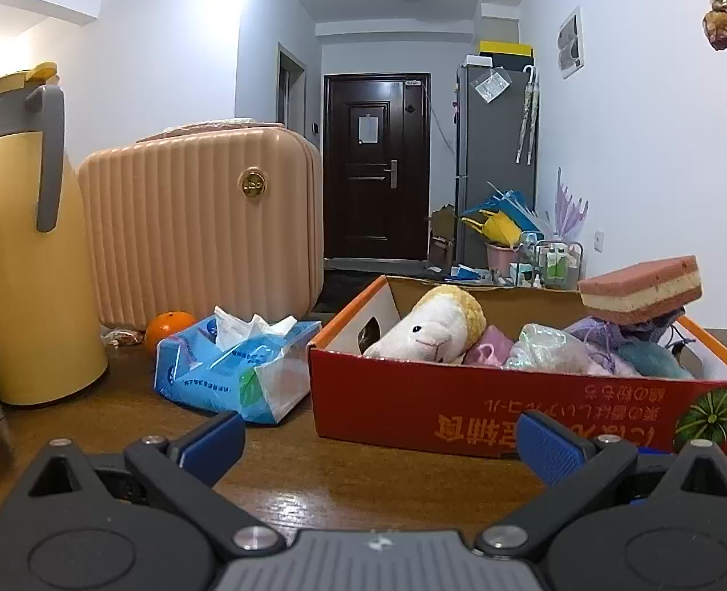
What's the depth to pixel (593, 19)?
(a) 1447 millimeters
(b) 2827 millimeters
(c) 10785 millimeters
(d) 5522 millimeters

a

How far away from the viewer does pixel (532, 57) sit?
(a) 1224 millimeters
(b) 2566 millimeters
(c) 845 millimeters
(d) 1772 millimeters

b

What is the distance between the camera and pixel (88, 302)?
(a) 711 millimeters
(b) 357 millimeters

b

